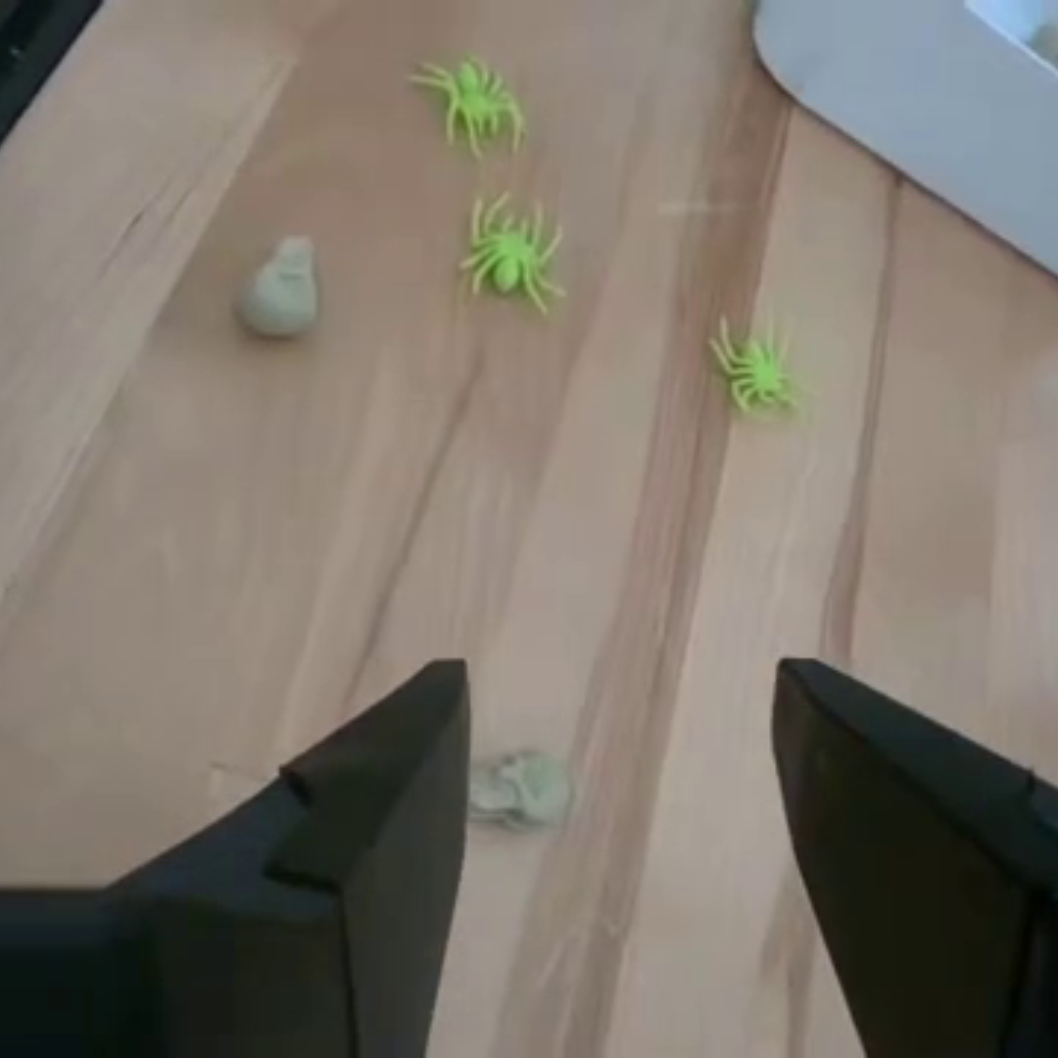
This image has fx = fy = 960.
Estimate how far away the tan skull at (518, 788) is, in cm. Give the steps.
True span ≈ 1.6 cm
Endpoints: (518, 750), (518, 830)
Span in the image = 830 - 750 = 80 px
Depth = focal length * true span / span in the image = 960 * 1.6 / 80 = 19.2 cm
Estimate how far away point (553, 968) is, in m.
0.20
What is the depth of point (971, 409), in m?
0.30
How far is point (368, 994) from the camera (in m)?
0.07
